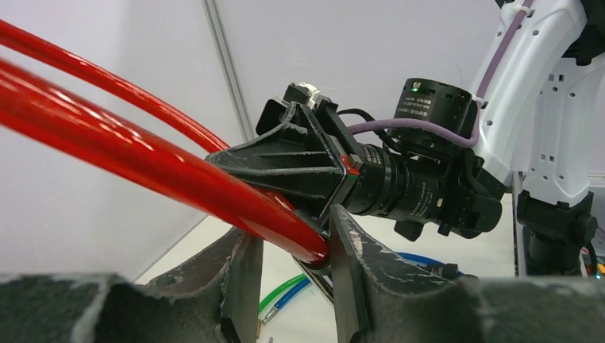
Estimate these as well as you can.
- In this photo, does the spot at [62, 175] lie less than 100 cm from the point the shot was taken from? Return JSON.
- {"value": true}
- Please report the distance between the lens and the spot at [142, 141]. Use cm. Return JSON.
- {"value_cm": 8}
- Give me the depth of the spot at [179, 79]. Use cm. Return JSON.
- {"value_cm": 86}
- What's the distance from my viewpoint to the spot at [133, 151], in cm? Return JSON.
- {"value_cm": 7}
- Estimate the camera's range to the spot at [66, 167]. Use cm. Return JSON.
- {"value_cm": 63}
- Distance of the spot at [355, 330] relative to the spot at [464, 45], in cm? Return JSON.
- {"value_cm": 76}
